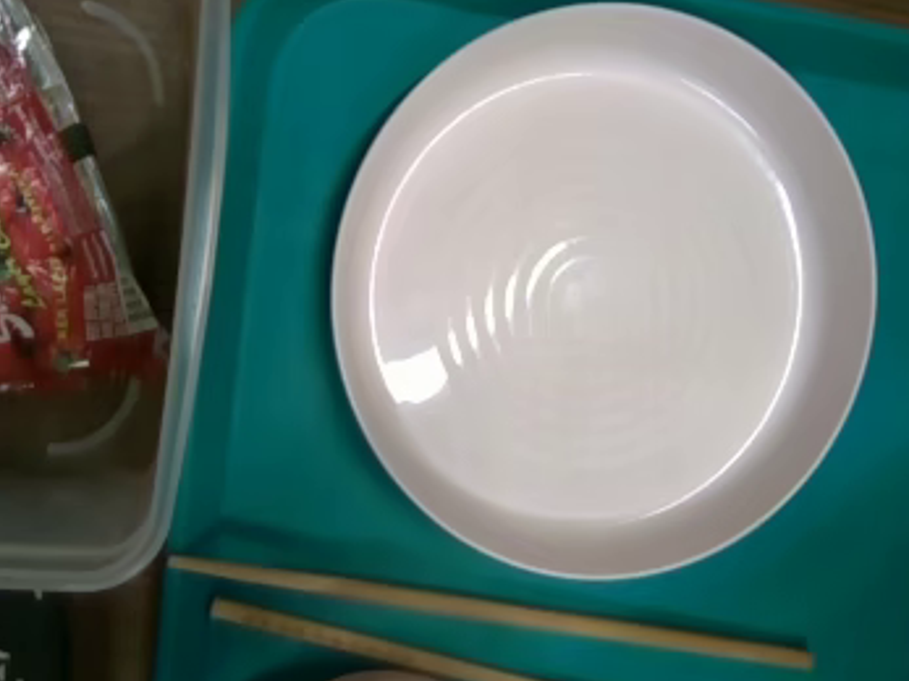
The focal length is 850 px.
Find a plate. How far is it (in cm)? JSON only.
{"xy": [603, 247], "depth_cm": 29.6}
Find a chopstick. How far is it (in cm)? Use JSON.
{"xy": [326, 585], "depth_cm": 29.6}
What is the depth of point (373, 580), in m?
0.302
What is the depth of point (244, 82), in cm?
27.2
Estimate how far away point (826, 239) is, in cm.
29.6
